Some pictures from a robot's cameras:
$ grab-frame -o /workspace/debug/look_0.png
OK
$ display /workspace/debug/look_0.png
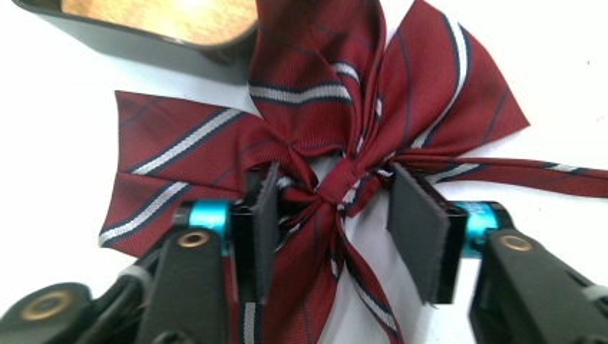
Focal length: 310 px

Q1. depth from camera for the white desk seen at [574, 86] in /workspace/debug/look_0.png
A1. The z-distance from the camera to the white desk seen at [574, 86] in /workspace/debug/look_0.png is 4.3 in.

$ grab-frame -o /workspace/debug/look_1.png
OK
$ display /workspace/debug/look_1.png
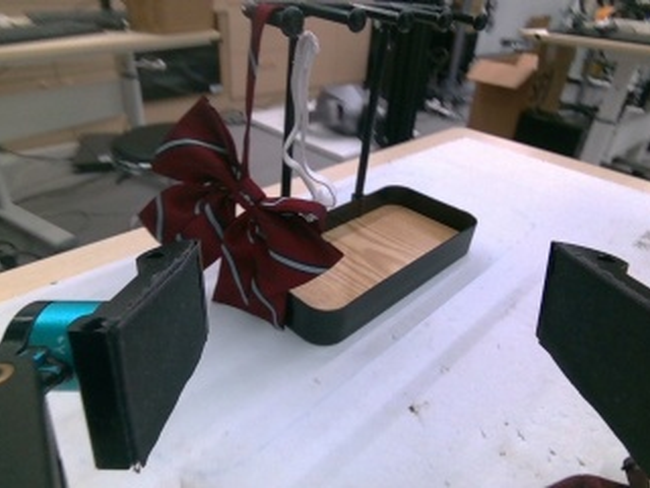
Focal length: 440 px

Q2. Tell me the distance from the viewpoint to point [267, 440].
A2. In camera coordinates, point [267, 440] has a depth of 8.9 in.

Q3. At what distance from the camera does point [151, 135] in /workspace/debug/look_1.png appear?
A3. The distance between the lens and point [151, 135] in /workspace/debug/look_1.png is 49.3 in.

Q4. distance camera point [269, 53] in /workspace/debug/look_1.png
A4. In camera coordinates, point [269, 53] in /workspace/debug/look_1.png has a depth of 112.0 in.

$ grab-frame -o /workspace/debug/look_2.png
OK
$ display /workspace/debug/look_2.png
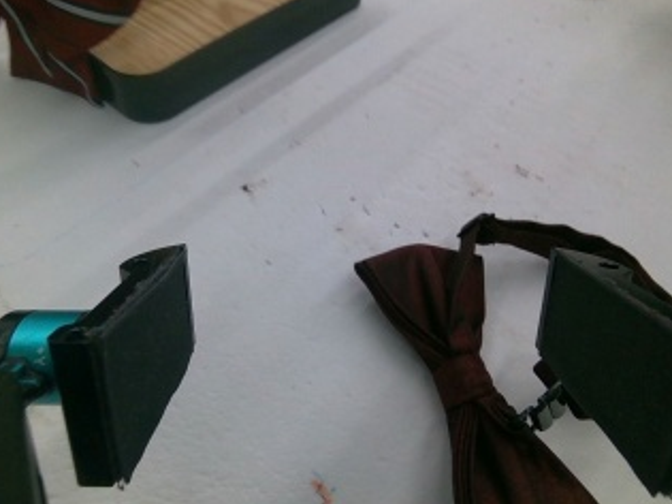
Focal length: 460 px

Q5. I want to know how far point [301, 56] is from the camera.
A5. The distance between the lens and point [301, 56] is 11.4 in.

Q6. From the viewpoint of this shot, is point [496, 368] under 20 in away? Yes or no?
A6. Yes

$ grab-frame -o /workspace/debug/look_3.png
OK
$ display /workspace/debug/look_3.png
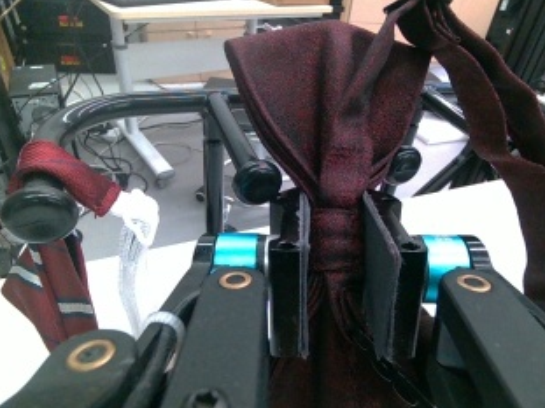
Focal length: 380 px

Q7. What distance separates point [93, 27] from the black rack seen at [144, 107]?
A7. Taking depth into account, point [93, 27] and the black rack seen at [144, 107] are 100.9 in apart.

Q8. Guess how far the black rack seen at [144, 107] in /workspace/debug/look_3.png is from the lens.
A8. Relative to the camera, the black rack seen at [144, 107] in /workspace/debug/look_3.png sits at a depth of 4.8 in.

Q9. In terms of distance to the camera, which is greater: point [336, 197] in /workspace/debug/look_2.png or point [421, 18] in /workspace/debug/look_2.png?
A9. Comparing point [336, 197] in /workspace/debug/look_2.png with point [421, 18] in /workspace/debug/look_2.png, the object at greater depth is point [421, 18] in /workspace/debug/look_2.png.

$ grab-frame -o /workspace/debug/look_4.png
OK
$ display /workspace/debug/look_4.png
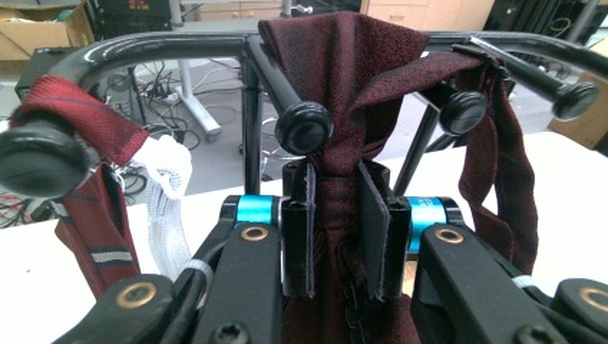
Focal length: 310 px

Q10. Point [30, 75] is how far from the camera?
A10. From the look of it, point [30, 75] is 42.7 in from the camera.

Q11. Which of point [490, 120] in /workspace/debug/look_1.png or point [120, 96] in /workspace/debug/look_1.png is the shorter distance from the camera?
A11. The nearer to the camera, of point [490, 120] in /workspace/debug/look_1.png and point [120, 96] in /workspace/debug/look_1.png, is point [120, 96] in /workspace/debug/look_1.png.

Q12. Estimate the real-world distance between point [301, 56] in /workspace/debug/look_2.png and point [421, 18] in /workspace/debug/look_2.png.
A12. The distance separating point [301, 56] in /workspace/debug/look_2.png and point [421, 18] in /workspace/debug/look_2.png is roughly 4.0 in.

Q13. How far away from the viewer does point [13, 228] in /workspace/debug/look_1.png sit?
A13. Point [13, 228] in /workspace/debug/look_1.png sits 60.4 in from the camera.

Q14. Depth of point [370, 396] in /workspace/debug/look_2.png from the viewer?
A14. Point [370, 396] in /workspace/debug/look_2.png is at a depth of 6.9 in.

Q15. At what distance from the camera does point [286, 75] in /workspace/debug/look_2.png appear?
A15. From the look of it, point [286, 75] in /workspace/debug/look_2.png is 10.9 in from the camera.

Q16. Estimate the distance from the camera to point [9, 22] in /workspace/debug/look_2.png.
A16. The distance from the camera to point [9, 22] in /workspace/debug/look_2.png is 9.1 in.

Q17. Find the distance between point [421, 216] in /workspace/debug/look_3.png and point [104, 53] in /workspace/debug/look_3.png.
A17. The direct distance between point [421, 216] in /workspace/debug/look_3.png and point [104, 53] in /workspace/debug/look_3.png works out to 96.1 in.

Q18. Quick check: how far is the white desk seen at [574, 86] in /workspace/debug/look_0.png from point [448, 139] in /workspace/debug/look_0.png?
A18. A straight line from the white desk seen at [574, 86] in /workspace/debug/look_0.png to point [448, 139] in /workspace/debug/look_0.png would be 2.0 in long.

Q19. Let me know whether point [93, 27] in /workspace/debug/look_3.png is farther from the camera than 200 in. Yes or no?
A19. No

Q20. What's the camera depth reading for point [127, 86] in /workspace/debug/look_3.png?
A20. Measured from the camera, point [127, 86] in /workspace/debug/look_3.png is 61.6 in away.

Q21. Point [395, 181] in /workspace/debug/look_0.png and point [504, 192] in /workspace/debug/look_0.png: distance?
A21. Between point [395, 181] in /workspace/debug/look_0.png and point [504, 192] in /workspace/debug/look_0.png, the distance is 1.7 in.

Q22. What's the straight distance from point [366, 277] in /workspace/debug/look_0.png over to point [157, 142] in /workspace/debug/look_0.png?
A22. Point [366, 277] in /workspace/debug/look_0.png and point [157, 142] in /workspace/debug/look_0.png are 3.6 in apart.

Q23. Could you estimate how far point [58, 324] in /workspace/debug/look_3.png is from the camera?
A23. The picture puts point [58, 324] in /workspace/debug/look_3.png at a depth of 5.2 in.

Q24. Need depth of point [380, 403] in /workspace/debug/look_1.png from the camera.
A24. The picture puts point [380, 403] in /workspace/debug/look_1.png at a depth of 9.9 in.

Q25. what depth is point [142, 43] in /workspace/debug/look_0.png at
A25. Along the camera's viewing axis, point [142, 43] in /workspace/debug/look_0.png is 4.1 in out.

